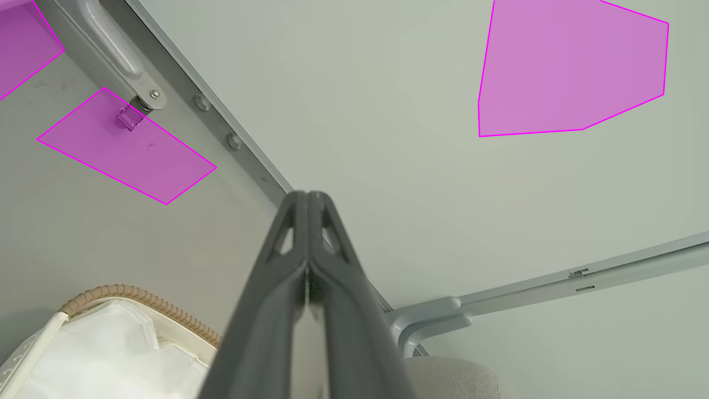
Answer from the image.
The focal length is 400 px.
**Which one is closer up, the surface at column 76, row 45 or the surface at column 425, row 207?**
surface at column 76, row 45

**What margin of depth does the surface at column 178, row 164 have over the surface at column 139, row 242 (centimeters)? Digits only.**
11.3

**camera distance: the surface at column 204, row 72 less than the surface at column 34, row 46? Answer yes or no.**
no

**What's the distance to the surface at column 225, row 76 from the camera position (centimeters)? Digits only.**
65.4

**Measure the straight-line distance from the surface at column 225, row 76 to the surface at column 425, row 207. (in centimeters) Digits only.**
44.1

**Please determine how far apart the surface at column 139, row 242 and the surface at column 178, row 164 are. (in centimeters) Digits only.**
16.8

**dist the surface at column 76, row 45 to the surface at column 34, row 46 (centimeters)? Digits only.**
6.6

